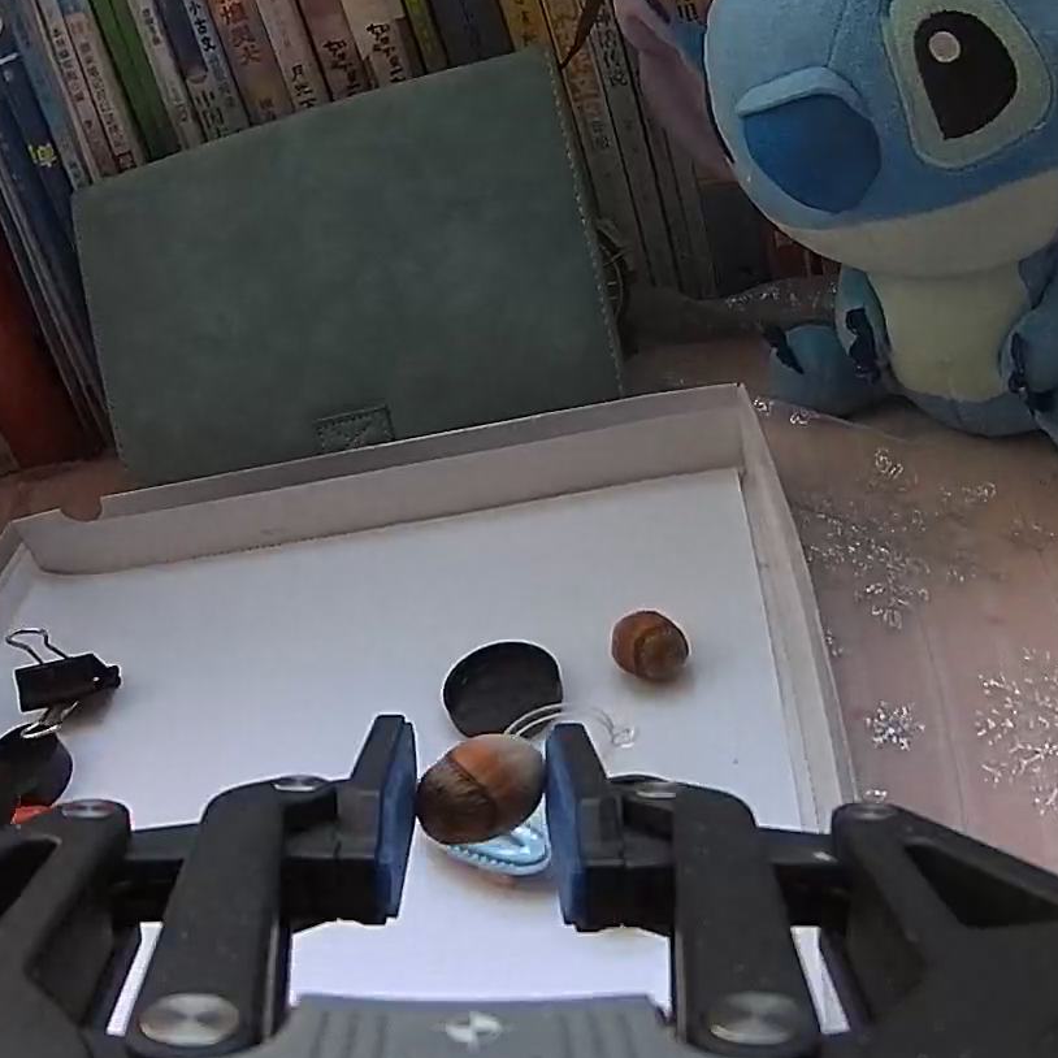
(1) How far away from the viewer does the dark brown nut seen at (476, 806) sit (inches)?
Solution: The dark brown nut seen at (476, 806) sits about 5.4 inches away.
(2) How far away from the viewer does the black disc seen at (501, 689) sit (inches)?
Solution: The black disc seen at (501, 689) sits about 10.6 inches away.
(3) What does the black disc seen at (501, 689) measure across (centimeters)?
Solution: That'd be about 3.4 centimeters.
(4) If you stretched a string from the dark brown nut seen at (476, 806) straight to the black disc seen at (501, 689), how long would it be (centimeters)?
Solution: Estimated: 13.2 centimeters.
